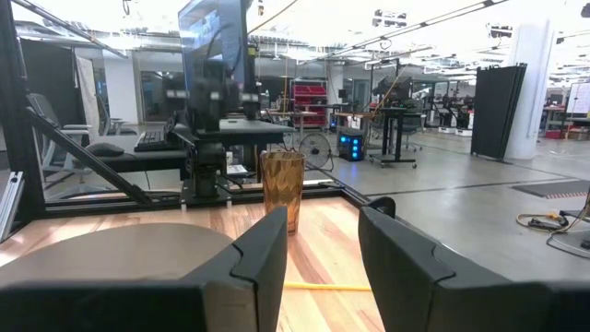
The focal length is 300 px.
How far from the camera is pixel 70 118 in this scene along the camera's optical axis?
2.90 metres

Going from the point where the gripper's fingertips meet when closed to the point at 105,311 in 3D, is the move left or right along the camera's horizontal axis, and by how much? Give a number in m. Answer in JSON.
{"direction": "left", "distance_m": 0.034}

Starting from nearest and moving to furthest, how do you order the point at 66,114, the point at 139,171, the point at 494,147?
the point at 139,171 → the point at 66,114 → the point at 494,147

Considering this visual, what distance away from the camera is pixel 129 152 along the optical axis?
3.851ft

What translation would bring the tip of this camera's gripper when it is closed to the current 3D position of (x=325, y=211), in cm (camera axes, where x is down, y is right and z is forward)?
(9.3, 6.7, 65.6)

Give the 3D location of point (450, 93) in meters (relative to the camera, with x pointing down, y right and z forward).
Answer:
(-1.701, 3.545, 6.830)

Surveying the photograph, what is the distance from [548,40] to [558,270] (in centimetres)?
493.6

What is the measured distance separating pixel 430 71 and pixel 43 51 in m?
6.70

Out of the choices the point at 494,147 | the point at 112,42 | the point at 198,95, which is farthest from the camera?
the point at 494,147

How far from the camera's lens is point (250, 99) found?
0.61 metres

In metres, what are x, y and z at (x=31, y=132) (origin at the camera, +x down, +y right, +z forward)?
(-0.074, -0.545, 0.614)

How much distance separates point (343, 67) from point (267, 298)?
6870mm

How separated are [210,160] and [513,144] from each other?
7.27 metres

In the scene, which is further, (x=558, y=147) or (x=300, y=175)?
(x=558, y=147)

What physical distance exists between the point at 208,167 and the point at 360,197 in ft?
1.36

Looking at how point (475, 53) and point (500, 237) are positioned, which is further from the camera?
point (475, 53)

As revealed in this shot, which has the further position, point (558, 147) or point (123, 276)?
point (558, 147)

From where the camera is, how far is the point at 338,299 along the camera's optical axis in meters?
0.41

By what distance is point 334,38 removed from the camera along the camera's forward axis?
6321mm

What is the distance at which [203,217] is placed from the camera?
699mm

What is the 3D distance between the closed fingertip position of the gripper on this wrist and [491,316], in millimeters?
67

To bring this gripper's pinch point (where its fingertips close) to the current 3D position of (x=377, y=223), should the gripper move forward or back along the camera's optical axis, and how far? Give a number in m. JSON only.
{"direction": "back", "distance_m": 0.020}

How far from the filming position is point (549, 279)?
2395mm

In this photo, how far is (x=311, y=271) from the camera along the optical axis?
0.48 metres

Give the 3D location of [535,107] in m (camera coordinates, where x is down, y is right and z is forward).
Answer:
(-1.191, 4.719, 5.850)

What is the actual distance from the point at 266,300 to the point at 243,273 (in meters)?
0.01

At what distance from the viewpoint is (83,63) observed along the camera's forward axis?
3.10m
